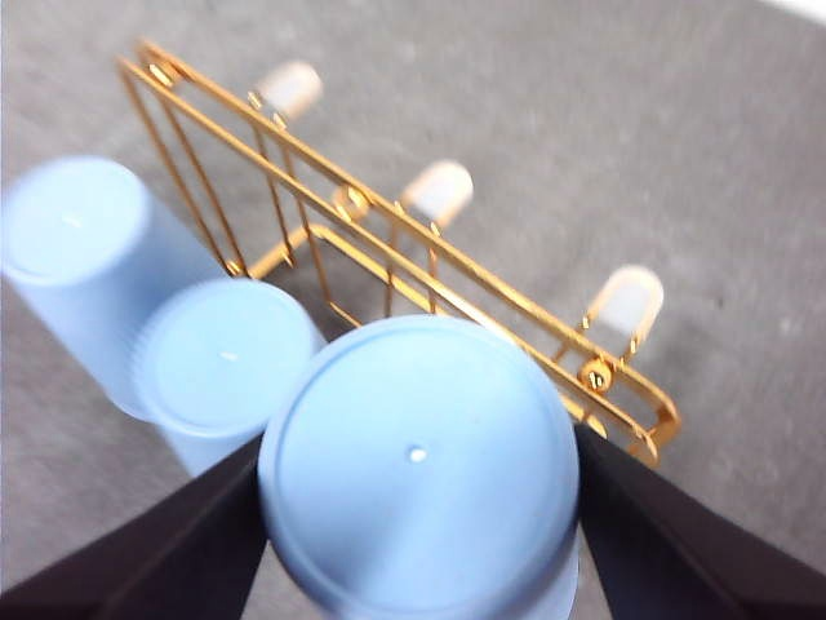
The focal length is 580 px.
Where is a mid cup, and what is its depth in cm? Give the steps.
Pixel: (221, 363)
Endpoints: (149, 414), (300, 304)
Span in the image = sqrt((300 - 149)^2 + (414 - 304)^2) = 187 px
Actual span ≈ 5.7 cm
Depth = focal length * actual span / span in the image = 580 * 5.7 / 187 = 17.7 cm
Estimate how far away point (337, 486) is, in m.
0.10
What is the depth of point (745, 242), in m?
0.38
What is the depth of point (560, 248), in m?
0.38
